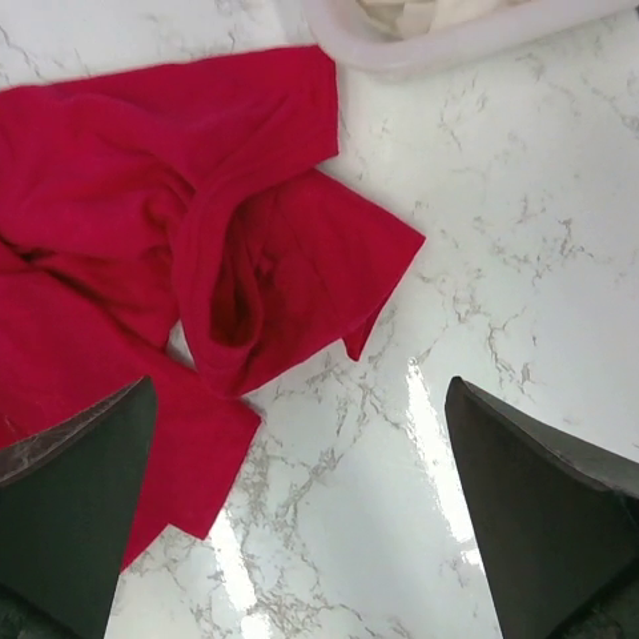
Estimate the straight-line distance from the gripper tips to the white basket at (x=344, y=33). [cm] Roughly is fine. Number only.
18
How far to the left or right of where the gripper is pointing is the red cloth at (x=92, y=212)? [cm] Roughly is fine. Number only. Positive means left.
13
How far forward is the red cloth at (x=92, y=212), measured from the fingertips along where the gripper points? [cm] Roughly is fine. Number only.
18
